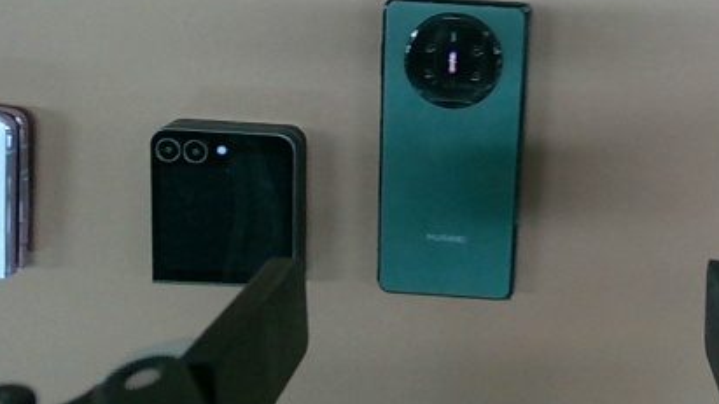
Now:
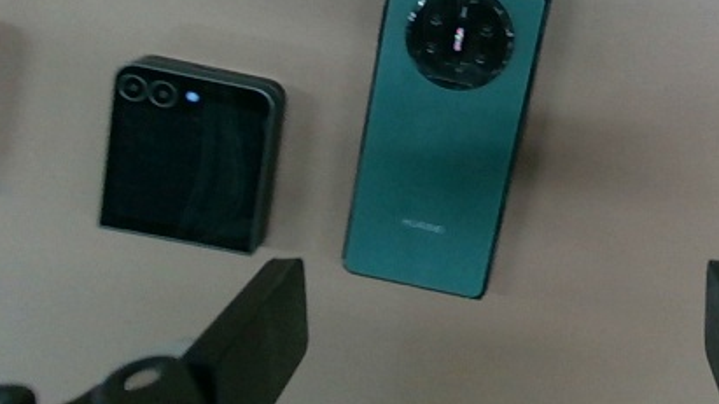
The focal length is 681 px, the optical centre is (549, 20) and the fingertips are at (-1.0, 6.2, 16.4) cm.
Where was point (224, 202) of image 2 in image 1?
[264, 243]
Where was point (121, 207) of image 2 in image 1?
[171, 261]
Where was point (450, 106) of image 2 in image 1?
[454, 124]
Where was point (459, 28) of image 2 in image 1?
[451, 52]
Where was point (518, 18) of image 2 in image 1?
[503, 35]
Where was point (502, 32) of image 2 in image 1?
[491, 50]
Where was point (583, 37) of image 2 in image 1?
[565, 45]
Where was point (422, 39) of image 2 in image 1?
[420, 67]
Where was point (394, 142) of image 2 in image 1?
[408, 164]
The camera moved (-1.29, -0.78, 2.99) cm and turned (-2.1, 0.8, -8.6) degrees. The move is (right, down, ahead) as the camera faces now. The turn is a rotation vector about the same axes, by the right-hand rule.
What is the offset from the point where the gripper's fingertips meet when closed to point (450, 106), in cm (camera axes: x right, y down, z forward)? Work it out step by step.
Same point in image 1: (454, 124)
Lens distortion: small
Corrected for the turn = (454, 124) rotated by (2.1, -0.8, 8.6) degrees = (432, 83)
Disparity in y = 83 − 106 = -23 px
Pixels from centre = 83 − 20 = 63 px
Depth = (focal length × move down − pixels from centre × move ahead) / disparity = (681 × (-0.78) − 63 × 2.99) / (-23) = (-531.18 − 188.37) / (-23) = -719.55 / (-23) = 31.3 cm
Right of the camera = (x − centre x) × depth / focal length = (450 − 549) × 31.3 / 681 = -4.6 cm
Down from the camera = (y − centre y) × depth / focal length = (106 − 20) × 31.3 / 681 = 4.0 cm
Offset = (right, down, depth) − fingertips = (-4.6, 4.0, 31.3) − (-1.0, 6.2, 16.4) = (-3.6, -2.2, 14.9) cm
Between the fingers? no
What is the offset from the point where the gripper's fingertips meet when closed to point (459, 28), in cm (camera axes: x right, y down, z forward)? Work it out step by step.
Same point in image 1: (451, 52)
Lens distortion: small
Corrected for the turn = (451, 52) rotated by (2.1, -0.8, 8.6) degrees = (440, 11)
Disparity in x = 440 − 459 = -19 px
Pixels from centre = 440 − 549 = -109 px
Depth = (focal length × move right − pixels from centre × move ahead) / disparity = (681 × (-1.29) − (-109) × 2.99) / (-19) = (-878.49 − (-325.91)) / (-19) = -552.58 / (-19) = 29.1 cm
Right of the camera = (x − centre x) × depth / focal length = (459 − 549) × 29.1 / 681 = -3.8 cm
Down from the camera = (y − centre y) × depth / focal length = (28 − 20) × 29.1 / 681 = 0.3 cm
Offset = (right, down, depth) − fingertips = (-3.8, 0.3, 29.1) − (-1.0, 6.2, 16.4) = (-2.8, -5.9, 12.7) cm
Between the fingers? no
